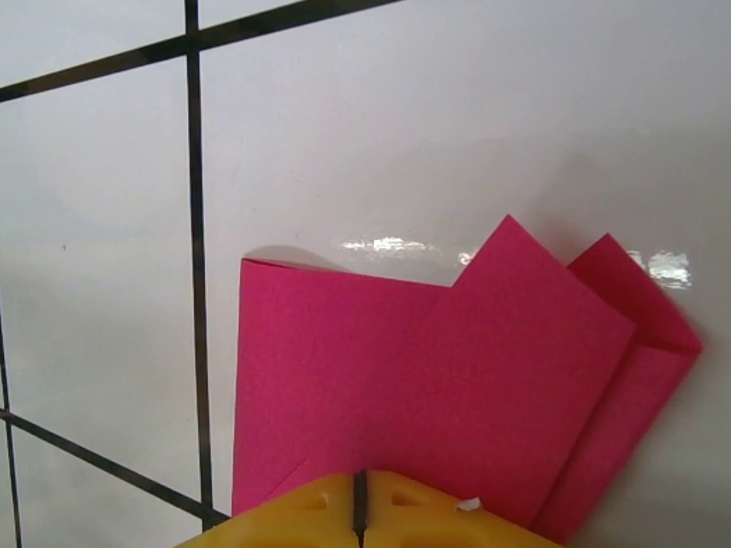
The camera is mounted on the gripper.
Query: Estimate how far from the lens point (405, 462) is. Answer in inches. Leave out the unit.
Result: 3.3
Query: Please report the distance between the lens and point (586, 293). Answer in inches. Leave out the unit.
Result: 2.7
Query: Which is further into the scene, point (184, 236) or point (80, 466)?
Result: point (80, 466)
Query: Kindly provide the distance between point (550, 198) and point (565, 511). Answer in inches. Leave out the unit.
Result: 1.6
